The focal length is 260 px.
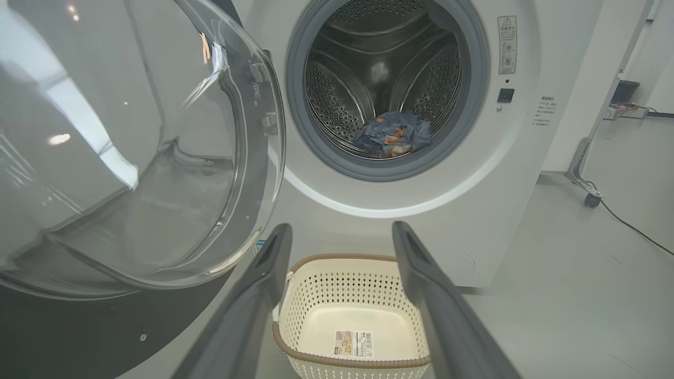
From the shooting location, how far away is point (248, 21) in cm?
38.4

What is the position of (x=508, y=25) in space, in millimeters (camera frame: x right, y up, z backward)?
(244, 256, -351)

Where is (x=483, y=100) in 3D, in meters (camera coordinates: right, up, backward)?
(0.237, 0.168, -0.410)

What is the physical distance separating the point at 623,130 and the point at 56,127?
3.106m

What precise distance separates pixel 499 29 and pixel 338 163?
0.322 metres

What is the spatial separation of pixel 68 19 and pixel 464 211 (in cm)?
56.5

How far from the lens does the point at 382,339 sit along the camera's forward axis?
1.742 ft

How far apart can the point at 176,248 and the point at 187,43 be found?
20.8 cm

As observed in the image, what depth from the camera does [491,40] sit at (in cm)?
36.5

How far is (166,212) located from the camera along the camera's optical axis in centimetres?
25.7

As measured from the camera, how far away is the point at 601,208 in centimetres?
97.1

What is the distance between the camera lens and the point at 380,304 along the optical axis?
587 millimetres

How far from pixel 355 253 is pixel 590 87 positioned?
3.572ft

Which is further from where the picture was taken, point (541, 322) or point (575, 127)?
point (575, 127)

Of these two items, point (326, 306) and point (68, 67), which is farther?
point (326, 306)

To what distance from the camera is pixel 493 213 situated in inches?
19.52

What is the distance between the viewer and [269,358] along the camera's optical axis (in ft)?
1.661

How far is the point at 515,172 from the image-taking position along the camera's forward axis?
0.446 meters

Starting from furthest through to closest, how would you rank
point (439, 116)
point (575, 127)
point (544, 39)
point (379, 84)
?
point (575, 127) > point (379, 84) > point (439, 116) > point (544, 39)

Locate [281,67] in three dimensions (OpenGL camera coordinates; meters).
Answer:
(-0.093, 0.229, -0.424)

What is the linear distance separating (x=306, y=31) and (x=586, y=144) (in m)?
1.219

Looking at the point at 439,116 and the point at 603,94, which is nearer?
the point at 439,116

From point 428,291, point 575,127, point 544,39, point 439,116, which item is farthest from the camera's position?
point 575,127
